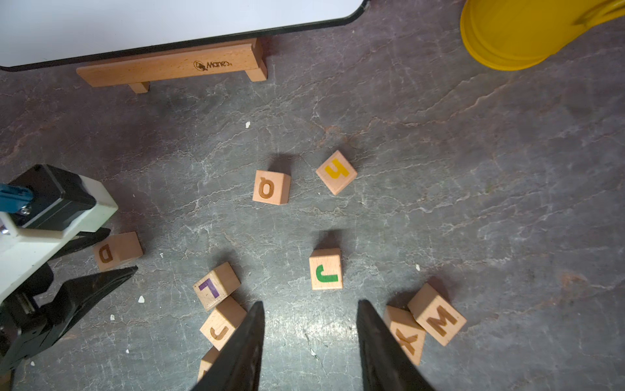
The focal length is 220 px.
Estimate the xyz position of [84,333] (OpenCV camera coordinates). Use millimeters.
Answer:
(-292, 173, 285)

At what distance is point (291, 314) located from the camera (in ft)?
0.79

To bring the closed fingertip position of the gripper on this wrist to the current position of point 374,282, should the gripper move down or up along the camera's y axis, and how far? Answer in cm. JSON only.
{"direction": "down", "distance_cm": 3.8}

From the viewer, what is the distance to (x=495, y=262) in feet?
0.69

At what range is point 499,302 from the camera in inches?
8.26

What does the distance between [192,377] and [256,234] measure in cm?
17.7

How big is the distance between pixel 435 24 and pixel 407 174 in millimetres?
146

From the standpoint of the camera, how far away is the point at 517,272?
0.682 feet

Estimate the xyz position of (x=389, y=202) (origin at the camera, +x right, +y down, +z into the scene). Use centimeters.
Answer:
(8.4, 1.1, 22.8)

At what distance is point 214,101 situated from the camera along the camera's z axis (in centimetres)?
26.3

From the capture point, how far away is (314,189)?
0.792ft

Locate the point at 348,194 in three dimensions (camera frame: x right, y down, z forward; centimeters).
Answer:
(4.3, 0.3, 23.5)

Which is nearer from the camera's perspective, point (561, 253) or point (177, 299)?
point (561, 253)

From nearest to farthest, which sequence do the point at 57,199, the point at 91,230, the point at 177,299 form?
1. the point at 57,199
2. the point at 91,230
3. the point at 177,299

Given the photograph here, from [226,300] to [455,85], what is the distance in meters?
0.32

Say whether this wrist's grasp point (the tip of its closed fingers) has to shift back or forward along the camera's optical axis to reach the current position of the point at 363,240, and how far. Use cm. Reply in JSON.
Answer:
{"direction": "forward", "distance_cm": 13.6}

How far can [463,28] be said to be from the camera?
216 millimetres

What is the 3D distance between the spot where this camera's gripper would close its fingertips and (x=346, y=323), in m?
0.16

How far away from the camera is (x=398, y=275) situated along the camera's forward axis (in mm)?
225

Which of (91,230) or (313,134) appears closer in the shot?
(91,230)

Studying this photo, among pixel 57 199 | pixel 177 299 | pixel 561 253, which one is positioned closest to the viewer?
pixel 57 199

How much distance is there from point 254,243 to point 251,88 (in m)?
0.17

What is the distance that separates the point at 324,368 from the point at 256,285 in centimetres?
10.9

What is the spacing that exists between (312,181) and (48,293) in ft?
1.27

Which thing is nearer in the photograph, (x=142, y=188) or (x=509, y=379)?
(x=509, y=379)

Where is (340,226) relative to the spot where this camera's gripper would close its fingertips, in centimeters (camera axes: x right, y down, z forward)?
(3.3, -1.5, 14.1)

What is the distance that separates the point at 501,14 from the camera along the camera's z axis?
174 millimetres
